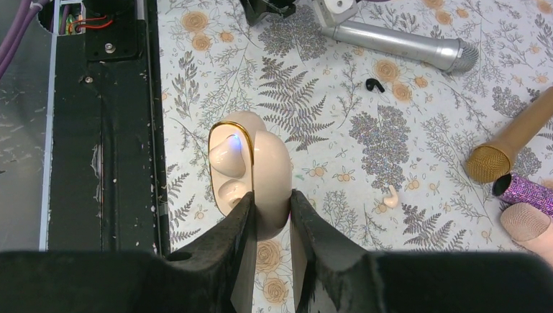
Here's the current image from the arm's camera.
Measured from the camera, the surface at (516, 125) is 434 mm away.
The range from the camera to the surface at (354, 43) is 480 mm.
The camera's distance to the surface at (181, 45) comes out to 460 mm.
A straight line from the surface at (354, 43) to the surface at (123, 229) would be 414 mm long.
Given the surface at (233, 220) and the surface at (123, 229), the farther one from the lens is the surface at (123, 229).
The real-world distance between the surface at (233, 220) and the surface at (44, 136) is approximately 407 mm.
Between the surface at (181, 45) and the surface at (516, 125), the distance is 493 mm.
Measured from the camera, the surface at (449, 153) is 440 mm away.
